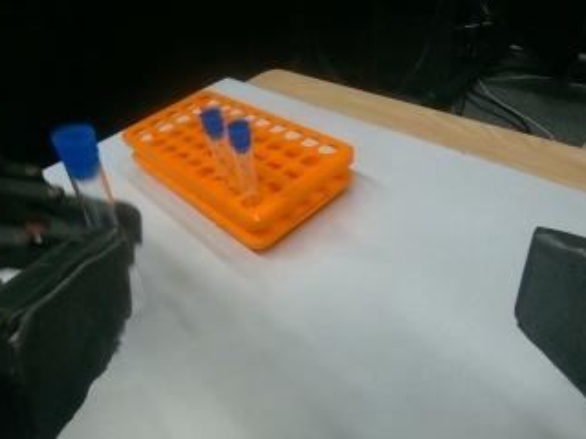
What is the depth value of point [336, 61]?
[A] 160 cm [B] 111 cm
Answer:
A
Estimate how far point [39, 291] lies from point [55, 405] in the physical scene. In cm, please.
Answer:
2 cm
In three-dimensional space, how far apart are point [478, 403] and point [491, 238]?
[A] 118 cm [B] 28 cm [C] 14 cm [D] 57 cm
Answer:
C
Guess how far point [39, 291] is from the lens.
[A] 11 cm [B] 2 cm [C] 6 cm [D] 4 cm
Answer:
C
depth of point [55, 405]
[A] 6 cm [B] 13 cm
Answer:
A
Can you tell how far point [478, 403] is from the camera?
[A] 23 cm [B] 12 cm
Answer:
A
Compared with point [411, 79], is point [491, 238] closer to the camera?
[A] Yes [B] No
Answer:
A
